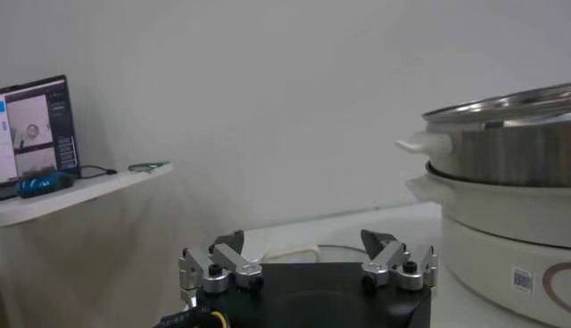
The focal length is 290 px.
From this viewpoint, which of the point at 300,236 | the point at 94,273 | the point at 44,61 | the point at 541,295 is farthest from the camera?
the point at 94,273

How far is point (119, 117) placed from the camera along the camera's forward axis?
770 mm

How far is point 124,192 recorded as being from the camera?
801mm

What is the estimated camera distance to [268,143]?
725 millimetres

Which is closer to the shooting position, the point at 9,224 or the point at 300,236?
the point at 9,224

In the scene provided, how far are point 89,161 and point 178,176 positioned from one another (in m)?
0.264

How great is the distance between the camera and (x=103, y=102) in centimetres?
77.0

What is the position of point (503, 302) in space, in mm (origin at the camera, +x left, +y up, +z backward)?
(-228, -144, -307)

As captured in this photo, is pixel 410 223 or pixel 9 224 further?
pixel 410 223

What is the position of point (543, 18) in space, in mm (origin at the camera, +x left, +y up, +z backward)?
(-522, 303, -595)

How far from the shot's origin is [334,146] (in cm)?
70.4

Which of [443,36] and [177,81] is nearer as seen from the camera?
[443,36]

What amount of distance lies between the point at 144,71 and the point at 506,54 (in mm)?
838

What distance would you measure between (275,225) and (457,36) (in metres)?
0.602

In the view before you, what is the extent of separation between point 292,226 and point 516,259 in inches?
18.80

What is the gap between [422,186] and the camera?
1.221 ft

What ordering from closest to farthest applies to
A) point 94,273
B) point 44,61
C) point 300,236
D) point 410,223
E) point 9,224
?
point 9,224 → point 410,223 → point 300,236 → point 44,61 → point 94,273

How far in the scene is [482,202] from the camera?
0.993ft

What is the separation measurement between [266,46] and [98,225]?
0.680 meters

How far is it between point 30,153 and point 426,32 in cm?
97.8

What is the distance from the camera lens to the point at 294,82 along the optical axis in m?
0.693

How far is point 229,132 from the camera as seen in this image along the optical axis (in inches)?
28.91

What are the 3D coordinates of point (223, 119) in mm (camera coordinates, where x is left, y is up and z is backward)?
(162, 117, -732)
